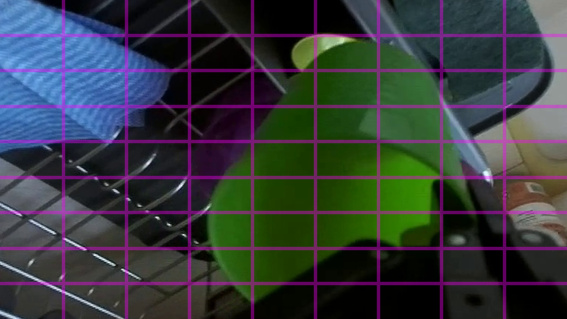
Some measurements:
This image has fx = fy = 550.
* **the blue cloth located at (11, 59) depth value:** 0.30 m
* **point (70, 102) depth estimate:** 0.34 m
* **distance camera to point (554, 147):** 0.57 m
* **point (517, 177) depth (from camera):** 0.55 m
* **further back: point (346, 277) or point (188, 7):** Point (188, 7)
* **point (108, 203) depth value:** 0.48 m
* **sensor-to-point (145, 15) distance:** 0.36 m
